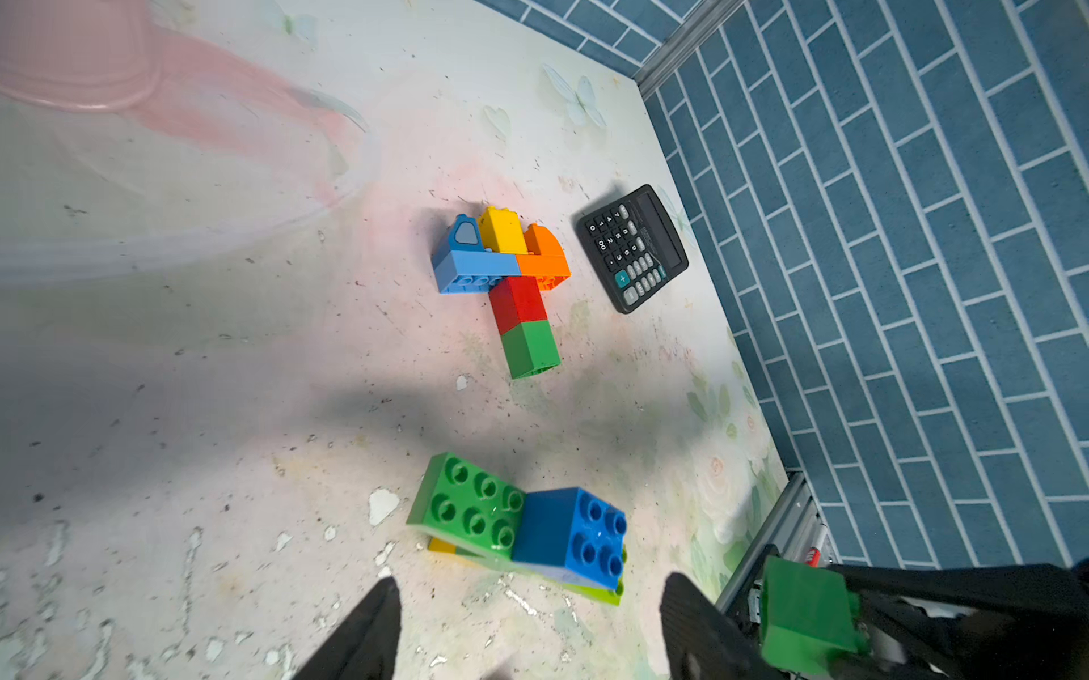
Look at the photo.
Input: Is pulling the blue brick near <958, 109> to the left in the photo a way to move it away from the yellow brick near <501, 228>?
Output: No.
Input: If fog creeps into the image from the bottom edge, which of the small green brick near <531, 350> or the blue brick near <958, 109> is swallowed first?
Output: The small green brick.
Input: If x were measured leftward from the right edge, which of the blue brick near <958, 109> and the image centre would have the higher x, the object or the centre?
Output: The centre.
Input: Rotating the picture 90 degrees counterclockwise, which would sit farther right, the blue brick near <958, 109> or the yellow brick near <501, 228>?
Output: The yellow brick.
Input: Moving the small green brick near <531, 350> and the blue brick near <958, 109> only sideways so that one eclipses the other as seen from the camera, which gets eclipsed, the blue brick near <958, 109> or the small green brick near <531, 350>?
Output: The blue brick.
